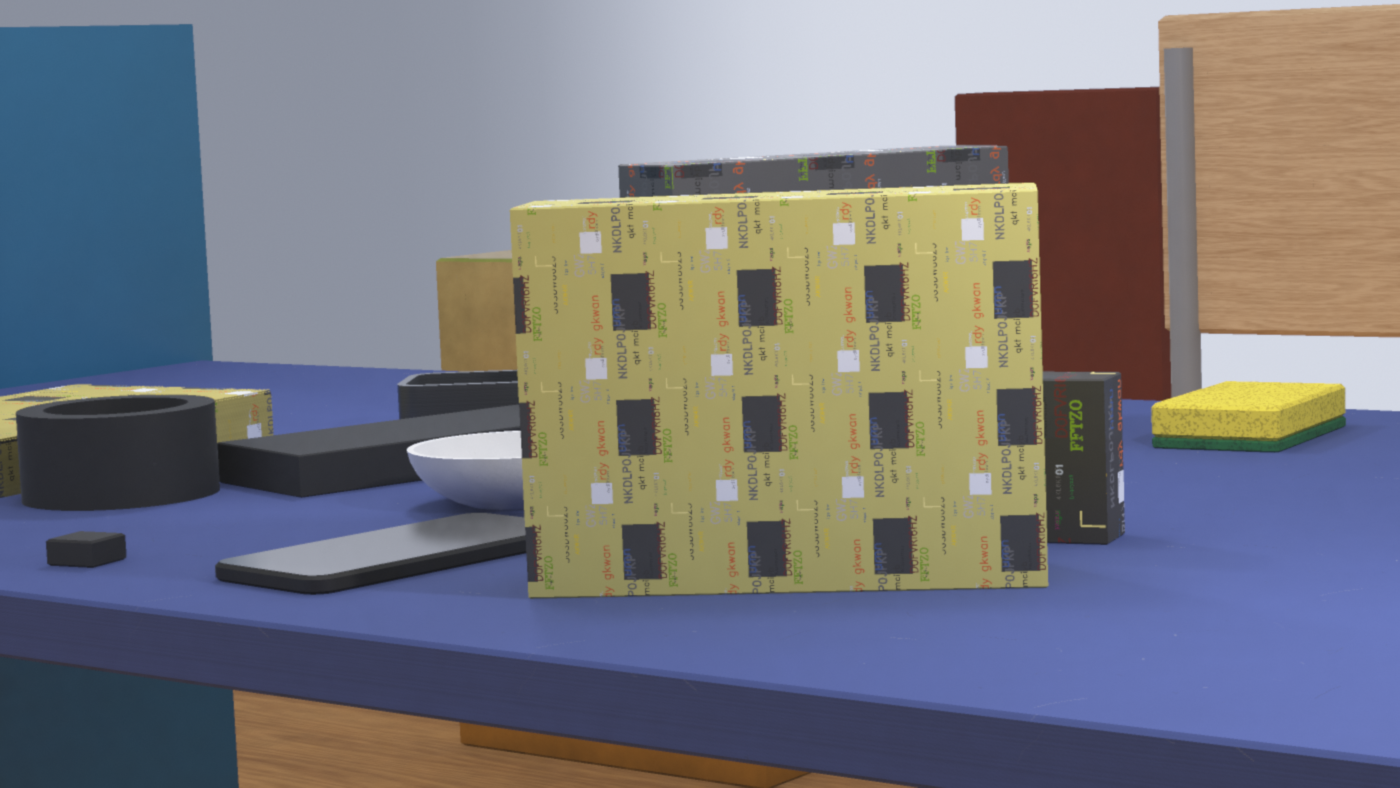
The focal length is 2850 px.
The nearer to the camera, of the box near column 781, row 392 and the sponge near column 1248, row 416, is the box.
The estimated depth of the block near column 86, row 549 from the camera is 4.2 feet.
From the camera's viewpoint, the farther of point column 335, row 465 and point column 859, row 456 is point column 335, row 465.
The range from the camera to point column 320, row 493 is 4.9 feet.
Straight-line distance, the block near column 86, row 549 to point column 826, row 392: 1.2 feet.
